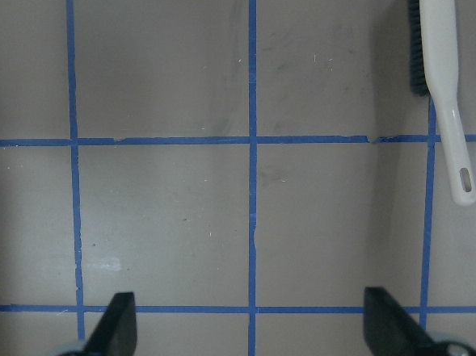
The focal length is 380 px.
I'm aiming for the handle located at <461, 173>: left or right from here?
Answer:
Right
The handle located at <461, 173> — how far ahead of the fingertips along the approach axis, in m?
Answer:
0.265 metres
need the TCP aimed at the handle located at <461, 173>, camera frame up or down?
Answer:
Up
